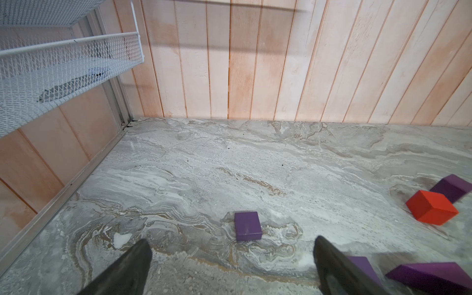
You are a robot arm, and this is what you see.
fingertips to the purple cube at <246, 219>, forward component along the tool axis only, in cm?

8.7

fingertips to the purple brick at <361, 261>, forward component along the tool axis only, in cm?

4.4

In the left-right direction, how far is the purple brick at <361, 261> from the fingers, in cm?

right: 13.8

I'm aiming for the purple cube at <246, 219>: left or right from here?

right

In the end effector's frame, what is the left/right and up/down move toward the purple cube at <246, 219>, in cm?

right: 1.8 and down: 7.8

